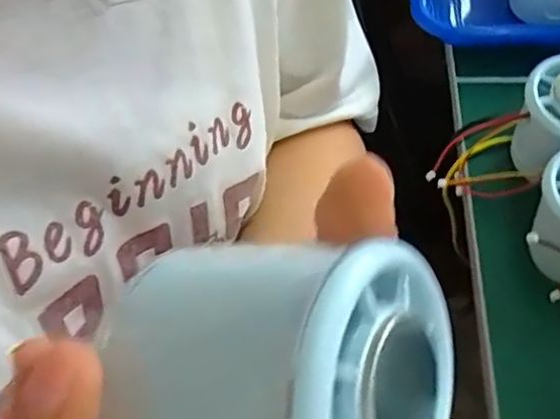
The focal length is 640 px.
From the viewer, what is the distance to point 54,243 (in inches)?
8.89

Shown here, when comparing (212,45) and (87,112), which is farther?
(212,45)

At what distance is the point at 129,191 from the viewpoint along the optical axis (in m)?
0.240

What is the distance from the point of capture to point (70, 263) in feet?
0.759

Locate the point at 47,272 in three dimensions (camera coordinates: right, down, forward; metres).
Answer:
(-0.073, 0.020, 0.225)

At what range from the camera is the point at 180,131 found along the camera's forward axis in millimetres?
252

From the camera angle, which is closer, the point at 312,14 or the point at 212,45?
the point at 212,45

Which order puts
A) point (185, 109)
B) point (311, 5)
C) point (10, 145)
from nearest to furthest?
point (10, 145) → point (185, 109) → point (311, 5)

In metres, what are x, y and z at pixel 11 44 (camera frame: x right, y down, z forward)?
(-0.075, -0.048, 0.198)

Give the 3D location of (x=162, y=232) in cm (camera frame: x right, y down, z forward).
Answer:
(-4.4, 0.9, 26.4)

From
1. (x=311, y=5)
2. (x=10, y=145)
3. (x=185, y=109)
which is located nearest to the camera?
(x=10, y=145)

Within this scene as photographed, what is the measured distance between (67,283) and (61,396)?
11.3cm

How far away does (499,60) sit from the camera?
411mm

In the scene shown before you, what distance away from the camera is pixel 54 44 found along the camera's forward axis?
0.210 m

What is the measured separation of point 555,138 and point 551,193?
37mm

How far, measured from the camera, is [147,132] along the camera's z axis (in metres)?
0.240

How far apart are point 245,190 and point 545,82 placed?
16.2cm

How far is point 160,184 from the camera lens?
0.817 ft

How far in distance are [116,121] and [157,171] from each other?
25mm

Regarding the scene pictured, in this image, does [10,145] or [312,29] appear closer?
[10,145]

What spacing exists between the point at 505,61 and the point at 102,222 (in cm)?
29.1

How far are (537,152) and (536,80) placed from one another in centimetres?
3.8

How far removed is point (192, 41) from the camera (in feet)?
0.817
